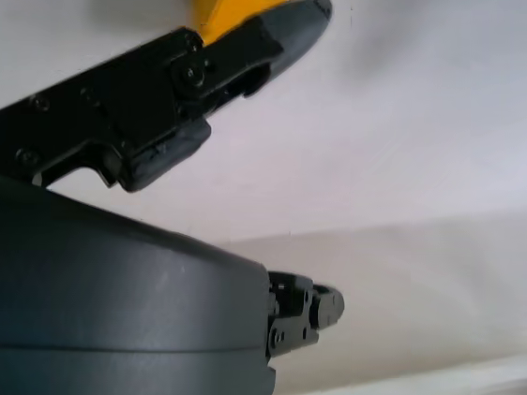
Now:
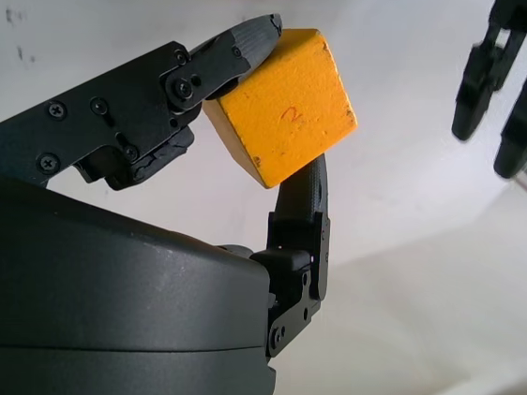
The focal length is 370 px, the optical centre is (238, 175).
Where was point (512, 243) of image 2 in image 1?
out of view
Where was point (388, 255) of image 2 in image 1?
[484, 225]
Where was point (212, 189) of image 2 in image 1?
[324, 137]
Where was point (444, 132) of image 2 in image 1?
out of view
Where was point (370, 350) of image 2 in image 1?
[441, 313]
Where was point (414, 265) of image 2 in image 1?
[512, 241]
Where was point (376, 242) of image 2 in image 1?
[475, 212]
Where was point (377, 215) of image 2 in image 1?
[487, 186]
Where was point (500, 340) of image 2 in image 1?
out of view
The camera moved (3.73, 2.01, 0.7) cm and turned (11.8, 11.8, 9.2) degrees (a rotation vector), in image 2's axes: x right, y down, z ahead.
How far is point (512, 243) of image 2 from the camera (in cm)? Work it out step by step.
In image 1: out of view, so can't triangulate
Depth ~ 77.8 cm
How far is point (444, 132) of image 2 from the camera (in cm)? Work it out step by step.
In image 1: out of view, so can't triangulate
Depth ~ 48.9 cm
